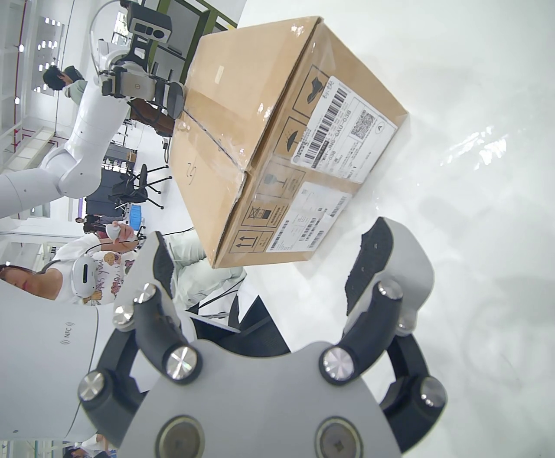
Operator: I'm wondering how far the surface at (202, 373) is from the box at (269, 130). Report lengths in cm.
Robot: 16.5
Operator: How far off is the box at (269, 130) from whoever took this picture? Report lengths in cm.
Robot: 17.0
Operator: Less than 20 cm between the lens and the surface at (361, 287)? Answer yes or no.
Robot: yes
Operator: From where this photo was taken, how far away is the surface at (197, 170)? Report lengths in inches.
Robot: 11.3
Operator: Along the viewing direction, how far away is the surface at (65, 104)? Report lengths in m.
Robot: 4.278
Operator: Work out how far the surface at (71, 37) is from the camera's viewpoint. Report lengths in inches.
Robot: 151.7
